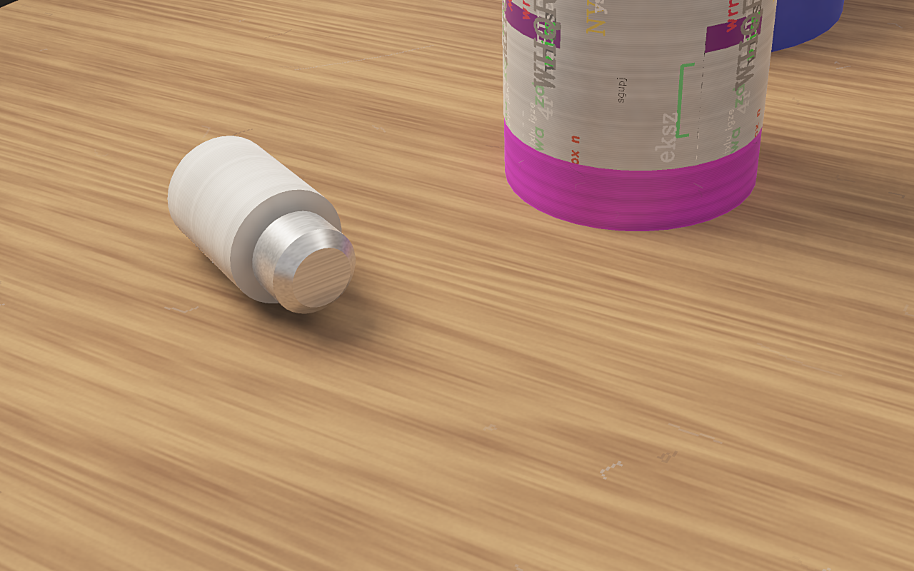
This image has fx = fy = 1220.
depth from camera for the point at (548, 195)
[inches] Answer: 10.6 inches
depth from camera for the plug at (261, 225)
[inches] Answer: 9.3 inches
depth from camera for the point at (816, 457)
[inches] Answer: 8.0 inches
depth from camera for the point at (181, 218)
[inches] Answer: 9.9 inches
